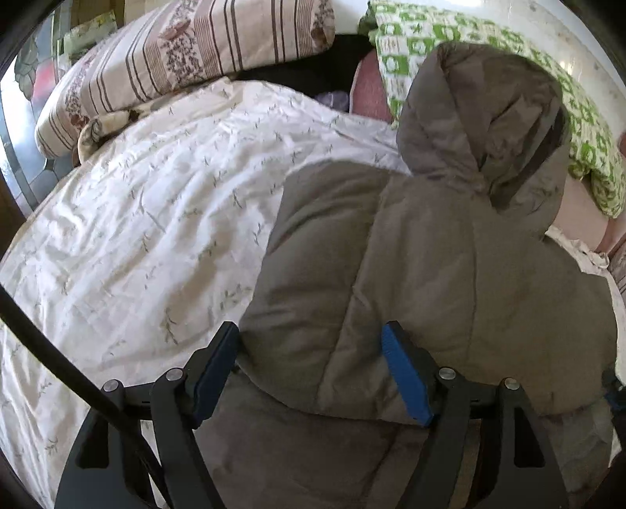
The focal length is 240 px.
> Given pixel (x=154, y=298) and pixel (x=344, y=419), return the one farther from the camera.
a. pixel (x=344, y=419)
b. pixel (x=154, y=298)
b
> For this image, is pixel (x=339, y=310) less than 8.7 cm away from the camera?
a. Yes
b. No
b
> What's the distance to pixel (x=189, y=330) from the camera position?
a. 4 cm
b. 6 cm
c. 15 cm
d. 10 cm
c
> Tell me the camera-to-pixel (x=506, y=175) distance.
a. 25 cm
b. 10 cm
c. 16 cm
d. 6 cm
a
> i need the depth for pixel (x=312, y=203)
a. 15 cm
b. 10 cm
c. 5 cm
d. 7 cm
a
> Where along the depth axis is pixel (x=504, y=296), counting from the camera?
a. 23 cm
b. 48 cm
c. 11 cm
c
